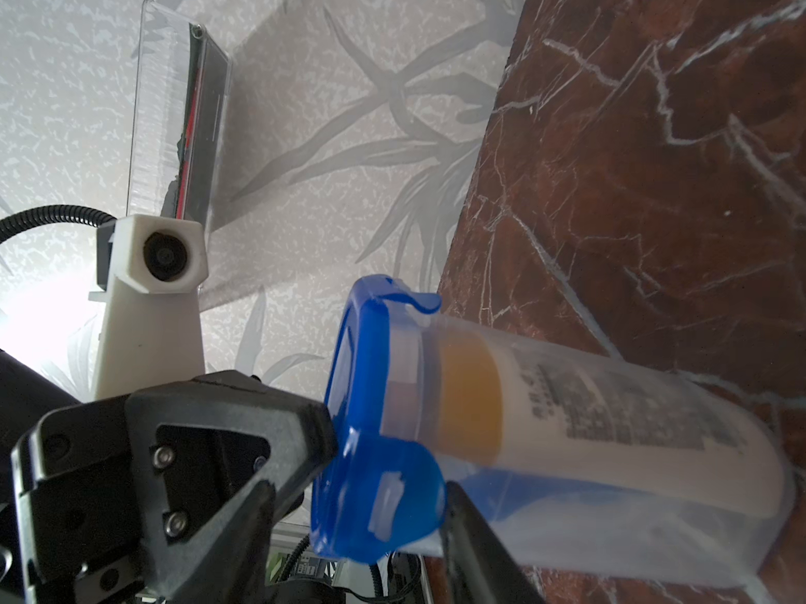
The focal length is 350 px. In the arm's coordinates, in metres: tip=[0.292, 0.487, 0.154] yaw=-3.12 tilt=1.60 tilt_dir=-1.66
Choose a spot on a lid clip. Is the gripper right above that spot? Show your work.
Lid clip: pixel (399, 483)
Going straight down, the gripper lands at: (370, 497)
Offset right in the image ≈ 0.006 m
Offset up in the image ≈ 0.001 m
Image right, in the arm's axes = (cos(yaw), sin(yaw)) = (cos(-3.12), sin(-3.12)) = (-1.000, -0.022)
Image up, in the arm's axes = (-sin(yaw), cos(yaw)) = (0.022, -1.000)
Move = offset right × image right + offset up × image up = 0.006 × (-1.000, -0.022) + 0.001 × (0.022, -1.000) = (-0.006, -0.001) m
Target = tip + move = (0.292, 0.487) + (-0.006, -0.001) = (0.286, 0.486) m
Distance to move = √((-0.006)² + (-0.001)²) = 0.006 m
Lined up (within 0.02 m)? 0.006 < 0.02, so yes
